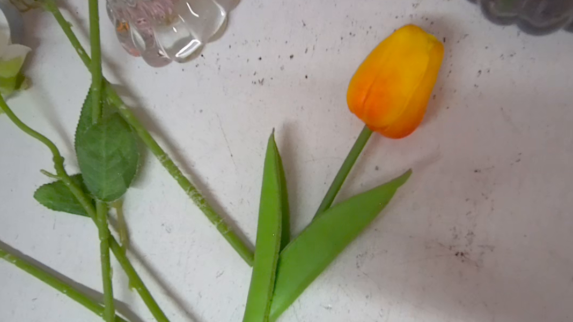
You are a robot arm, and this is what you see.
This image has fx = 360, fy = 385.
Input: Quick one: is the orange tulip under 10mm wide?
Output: Nope
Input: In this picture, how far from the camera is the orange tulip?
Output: About 151mm
